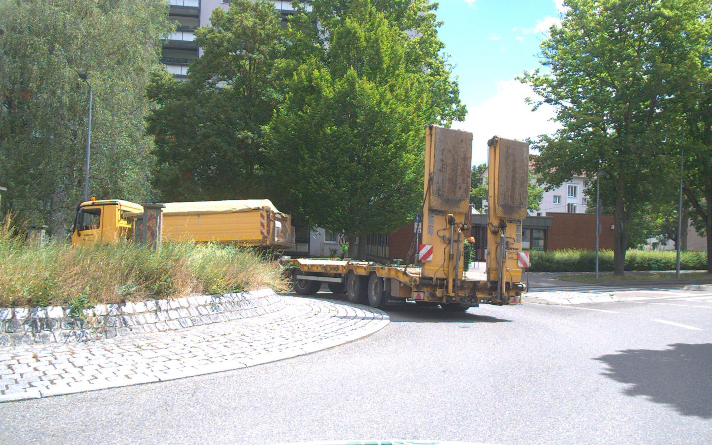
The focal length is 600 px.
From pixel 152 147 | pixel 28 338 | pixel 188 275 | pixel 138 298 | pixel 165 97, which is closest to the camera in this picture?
pixel 28 338

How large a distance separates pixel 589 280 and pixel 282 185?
1513cm

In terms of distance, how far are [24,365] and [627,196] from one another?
29.8m

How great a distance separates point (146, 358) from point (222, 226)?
47.0 ft

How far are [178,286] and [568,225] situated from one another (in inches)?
1556

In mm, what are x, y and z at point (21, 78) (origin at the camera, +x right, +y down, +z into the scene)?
(-15665, -6168, 27538)

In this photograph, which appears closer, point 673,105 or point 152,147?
point 673,105

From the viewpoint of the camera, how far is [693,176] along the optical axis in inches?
1387

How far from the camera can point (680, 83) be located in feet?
89.8

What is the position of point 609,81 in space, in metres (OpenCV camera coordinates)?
(12.83, -6.77, 31.05)

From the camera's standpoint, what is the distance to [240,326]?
339 inches

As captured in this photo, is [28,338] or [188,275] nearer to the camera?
[28,338]

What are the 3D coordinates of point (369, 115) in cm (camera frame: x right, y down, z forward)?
(28, -378, 2303)

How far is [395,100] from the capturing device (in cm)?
2363

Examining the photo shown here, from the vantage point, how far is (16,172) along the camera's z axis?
28.3 m

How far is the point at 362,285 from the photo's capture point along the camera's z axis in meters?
14.2

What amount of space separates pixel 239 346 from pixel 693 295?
62.2 feet

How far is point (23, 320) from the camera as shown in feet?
22.0

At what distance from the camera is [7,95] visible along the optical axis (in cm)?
2931

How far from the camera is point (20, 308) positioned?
6.92 meters

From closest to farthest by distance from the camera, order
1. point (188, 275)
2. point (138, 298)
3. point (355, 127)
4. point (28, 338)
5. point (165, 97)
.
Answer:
point (28, 338) < point (138, 298) < point (188, 275) < point (355, 127) < point (165, 97)

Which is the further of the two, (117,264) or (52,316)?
(117,264)

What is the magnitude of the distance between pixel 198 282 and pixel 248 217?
11.2 m
